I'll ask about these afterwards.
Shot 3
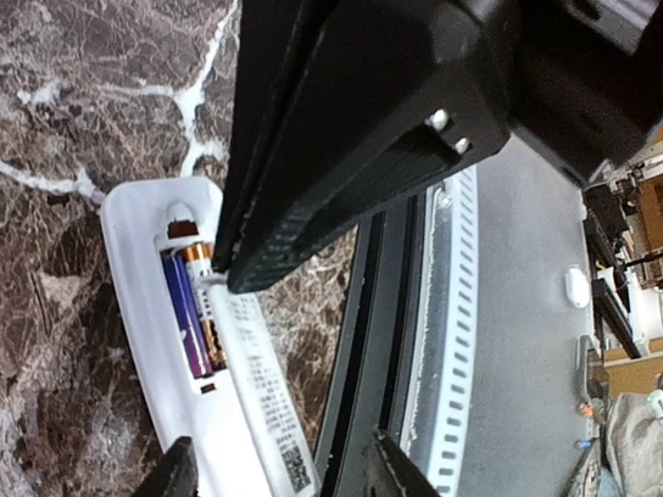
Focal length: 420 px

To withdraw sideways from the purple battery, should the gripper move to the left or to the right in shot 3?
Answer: Right.
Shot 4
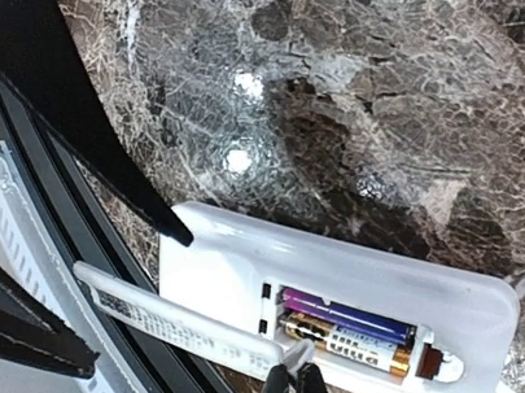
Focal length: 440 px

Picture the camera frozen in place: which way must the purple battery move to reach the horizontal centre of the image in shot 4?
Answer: Left.
